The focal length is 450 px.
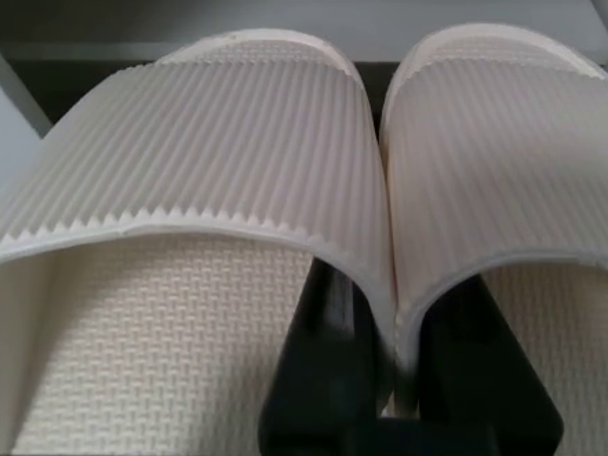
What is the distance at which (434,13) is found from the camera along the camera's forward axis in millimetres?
244

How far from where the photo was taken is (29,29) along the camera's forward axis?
0.27 metres

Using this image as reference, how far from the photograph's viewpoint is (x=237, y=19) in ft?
0.85

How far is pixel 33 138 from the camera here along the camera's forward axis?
8.77 inches

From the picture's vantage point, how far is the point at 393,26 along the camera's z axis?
0.24 meters

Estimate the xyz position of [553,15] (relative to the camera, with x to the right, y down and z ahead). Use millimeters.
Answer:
(145, -124, 248)

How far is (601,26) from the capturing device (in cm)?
24.5

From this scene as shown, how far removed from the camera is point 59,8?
0.27m

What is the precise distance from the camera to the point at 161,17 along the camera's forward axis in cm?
26.4

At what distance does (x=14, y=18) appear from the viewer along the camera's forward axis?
0.27 metres

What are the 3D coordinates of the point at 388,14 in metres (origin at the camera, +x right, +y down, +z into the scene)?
(0.046, -0.118, 0.244)
